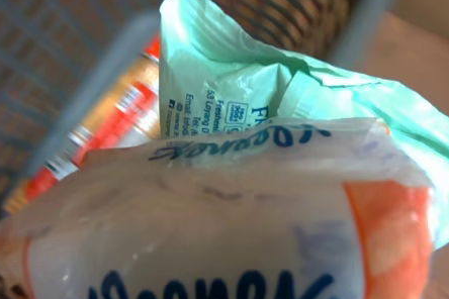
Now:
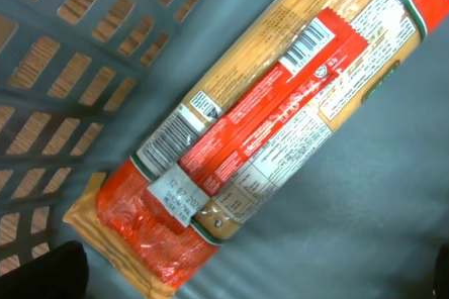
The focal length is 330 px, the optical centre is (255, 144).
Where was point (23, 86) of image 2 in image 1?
out of view
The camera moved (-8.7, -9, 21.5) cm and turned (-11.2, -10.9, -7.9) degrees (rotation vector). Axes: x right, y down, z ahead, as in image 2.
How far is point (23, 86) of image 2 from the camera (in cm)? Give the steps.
Same point in image 1: out of view, so can't triangulate
Estimated depth ≈ 14.2 cm
